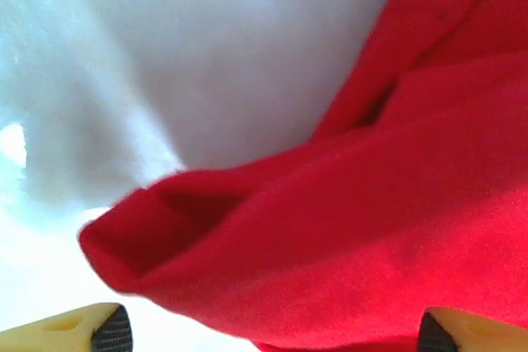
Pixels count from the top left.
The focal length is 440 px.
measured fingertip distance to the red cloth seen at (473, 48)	79 millimetres
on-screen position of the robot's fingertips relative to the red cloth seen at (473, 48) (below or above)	below
